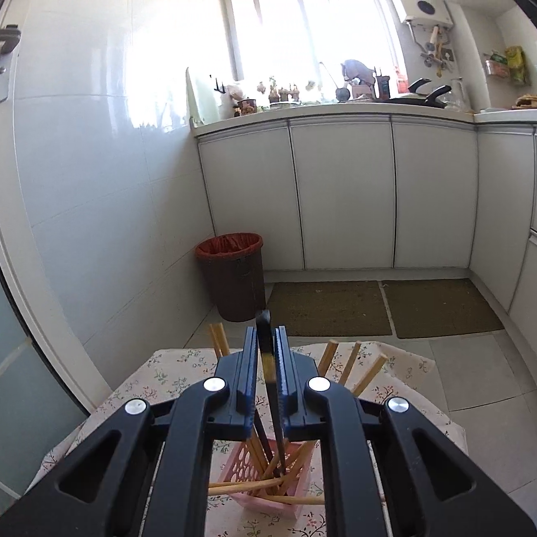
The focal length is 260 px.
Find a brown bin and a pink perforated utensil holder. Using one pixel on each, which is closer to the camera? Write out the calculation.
Brown bin: pixel (229, 260), depth ~ 86.2 cm
Pink perforated utensil holder: pixel (238, 470), depth ~ 19.3 cm
Compare the depths: 19.3 < 86.2
Closer: pink perforated utensil holder
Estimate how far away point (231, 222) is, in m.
1.114
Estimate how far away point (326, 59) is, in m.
1.150
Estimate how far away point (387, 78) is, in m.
1.027
